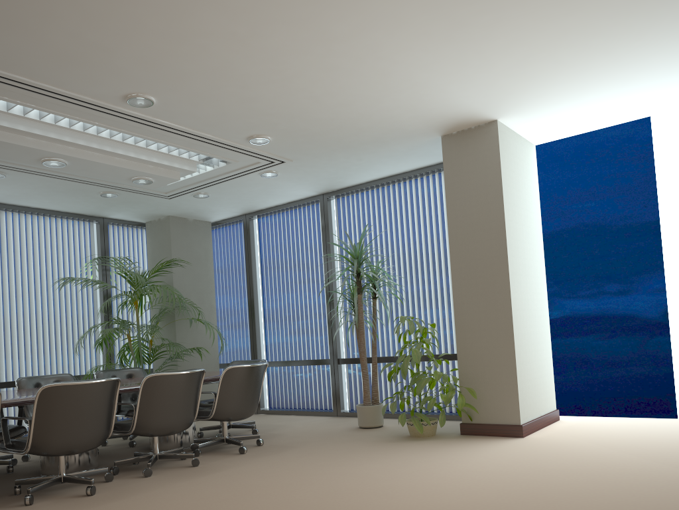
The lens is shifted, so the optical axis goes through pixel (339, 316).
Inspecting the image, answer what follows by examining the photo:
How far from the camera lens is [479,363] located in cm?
576

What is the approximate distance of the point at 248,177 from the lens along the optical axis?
276 inches

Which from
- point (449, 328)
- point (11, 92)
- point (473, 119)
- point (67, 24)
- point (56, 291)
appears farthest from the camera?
point (56, 291)

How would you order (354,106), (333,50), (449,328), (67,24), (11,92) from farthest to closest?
(449,328) → (354,106) → (11,92) → (333,50) → (67,24)

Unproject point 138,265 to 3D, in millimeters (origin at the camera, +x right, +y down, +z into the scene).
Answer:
(-3135, -801, 9139)

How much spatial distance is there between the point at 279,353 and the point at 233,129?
4027mm

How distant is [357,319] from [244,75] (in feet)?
9.92

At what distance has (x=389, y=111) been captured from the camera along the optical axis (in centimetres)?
526

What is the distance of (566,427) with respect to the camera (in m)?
5.87

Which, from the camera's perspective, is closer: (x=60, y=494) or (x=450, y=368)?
(x=60, y=494)

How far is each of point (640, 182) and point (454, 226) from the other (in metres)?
27.7

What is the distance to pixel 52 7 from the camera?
3371 millimetres

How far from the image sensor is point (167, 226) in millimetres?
8724

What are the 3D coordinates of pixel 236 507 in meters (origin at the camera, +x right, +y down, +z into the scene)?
(-0.66, 1.22, 3.74)

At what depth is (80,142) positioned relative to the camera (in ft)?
17.3

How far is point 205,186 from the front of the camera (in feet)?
23.9

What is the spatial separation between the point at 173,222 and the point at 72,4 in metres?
5.48

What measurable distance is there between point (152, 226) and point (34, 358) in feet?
8.43

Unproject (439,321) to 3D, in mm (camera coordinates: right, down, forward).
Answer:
(1218, 54, 7135)

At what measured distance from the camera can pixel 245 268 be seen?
29.8 feet

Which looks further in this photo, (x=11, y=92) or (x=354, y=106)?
(x=354, y=106)

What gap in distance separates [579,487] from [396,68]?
127 inches

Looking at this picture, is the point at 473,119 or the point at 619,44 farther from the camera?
the point at 473,119
